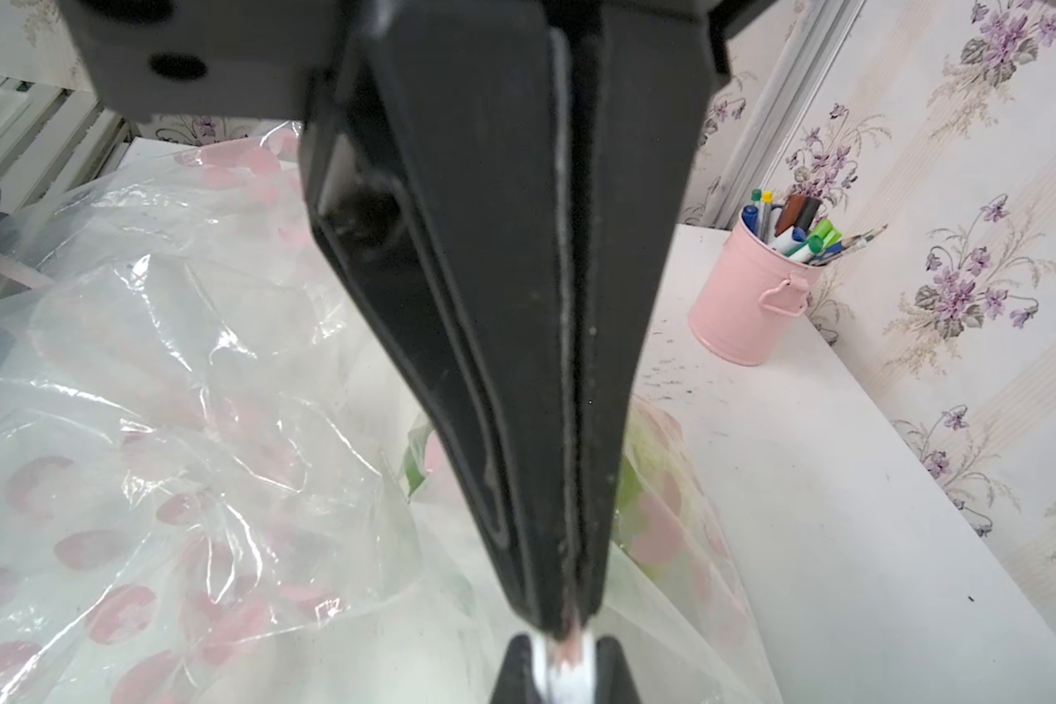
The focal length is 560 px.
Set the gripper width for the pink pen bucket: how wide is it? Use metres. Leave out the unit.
0.084
